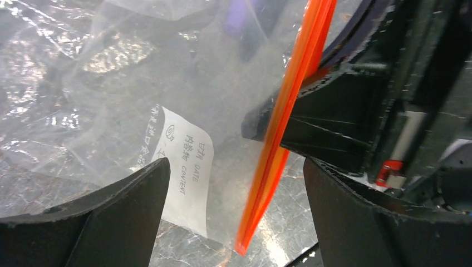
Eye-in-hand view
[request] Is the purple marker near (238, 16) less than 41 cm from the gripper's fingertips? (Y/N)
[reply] Y
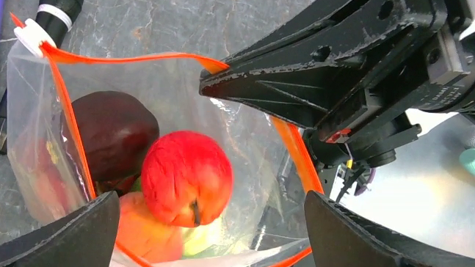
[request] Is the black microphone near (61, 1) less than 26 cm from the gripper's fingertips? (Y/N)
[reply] N
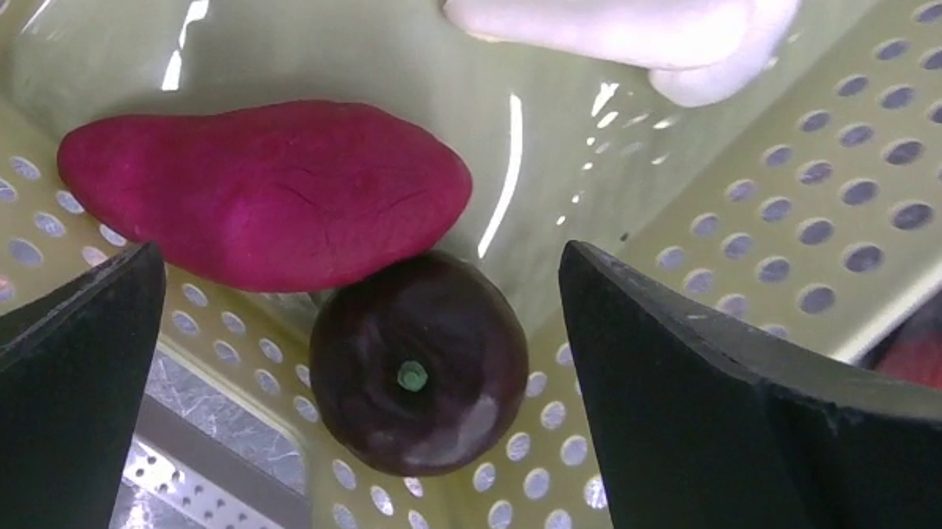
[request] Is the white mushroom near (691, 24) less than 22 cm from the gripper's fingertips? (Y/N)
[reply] Y
